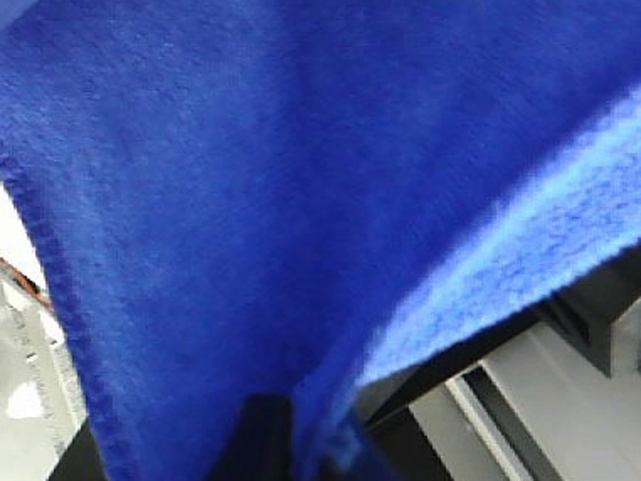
Estimate the distance between the camera and the spot at pixel (201,64). I need it in mm. Roughly is fine. Answer: approximately 135 mm
What depth would a depth sensor at the camera report for the spot at pixel (165,281) in mm? Roughly is fine. Answer: approximately 132 mm
Camera-wise, the spot at pixel (584,291) or the spot at pixel (251,41), which is closer? Answer: the spot at pixel (251,41)
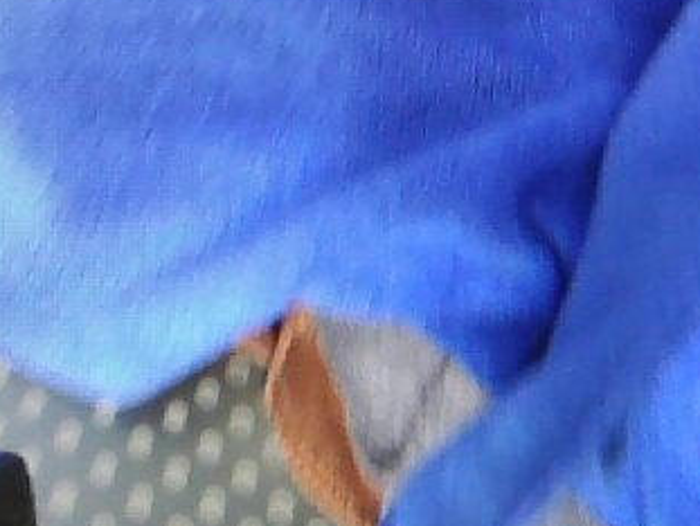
Estimate the distance between the camera and the spot at pixel (30,39). I need it in mm. Roughly is fine. Answer: approximately 189 mm
What depth would a depth sensor at the camera report for the spot at pixel (530,187) in mm? Roughly is fine. Answer: approximately 173 mm
Camera-wise, the spot at pixel (219,468) or the spot at pixel (268,223), which is closer? Answer: the spot at pixel (268,223)
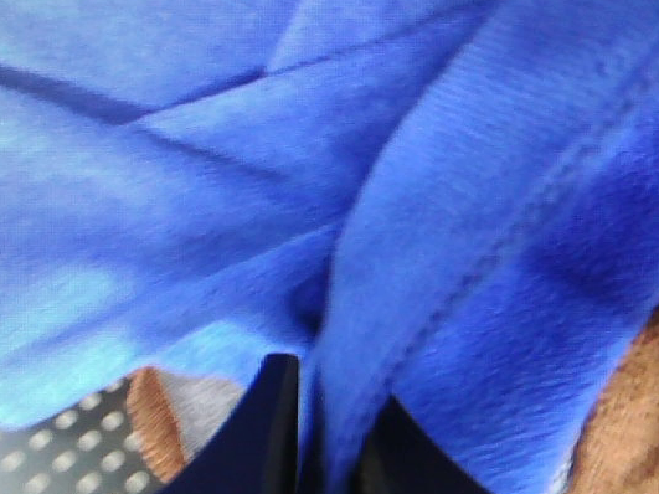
Estimate the distance between the camera and the spot at pixel (21,437). I need it in mm. Roughly is fine. Answer: approximately 193 mm
What depth would a depth sensor at the camera report for the spot at pixel (116,405) in mm? Roughly is fine. Answer: approximately 209 mm
Camera-wise, the spot at pixel (150,462) or the spot at pixel (268,413), which is closer? Answer: the spot at pixel (268,413)
